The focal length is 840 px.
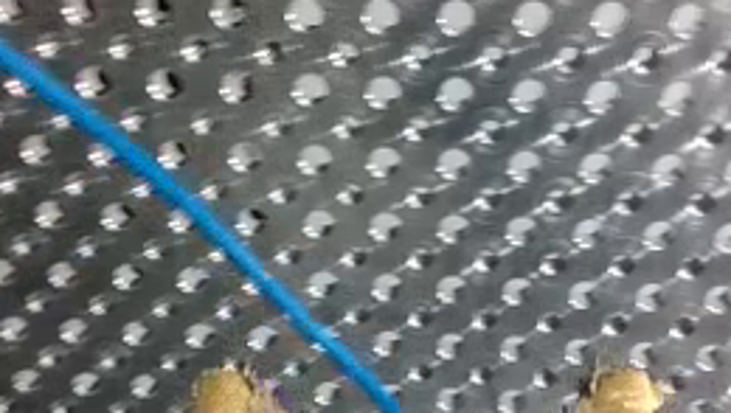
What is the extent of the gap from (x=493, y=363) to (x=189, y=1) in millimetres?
138

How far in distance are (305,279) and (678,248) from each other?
0.111m

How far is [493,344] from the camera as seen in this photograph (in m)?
0.259

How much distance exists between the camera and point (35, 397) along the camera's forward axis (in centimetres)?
28.6

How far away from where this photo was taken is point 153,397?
28.1cm

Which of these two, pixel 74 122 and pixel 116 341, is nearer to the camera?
pixel 74 122

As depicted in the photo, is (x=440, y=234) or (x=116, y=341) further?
(x=116, y=341)

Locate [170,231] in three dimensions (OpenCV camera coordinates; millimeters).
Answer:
(-58, 8, 258)

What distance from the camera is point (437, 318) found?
0.847ft

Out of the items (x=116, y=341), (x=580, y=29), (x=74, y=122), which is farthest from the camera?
(x=116, y=341)

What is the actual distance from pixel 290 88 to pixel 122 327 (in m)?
0.097

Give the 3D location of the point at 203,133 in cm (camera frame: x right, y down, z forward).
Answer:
(-4.6, -2.0, 24.5)

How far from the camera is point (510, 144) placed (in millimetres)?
236

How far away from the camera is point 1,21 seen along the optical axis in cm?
24.0

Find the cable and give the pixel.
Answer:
(170, 186)

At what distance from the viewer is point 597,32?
0.731 ft

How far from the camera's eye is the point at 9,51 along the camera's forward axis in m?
0.242

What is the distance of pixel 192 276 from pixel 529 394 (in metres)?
0.112
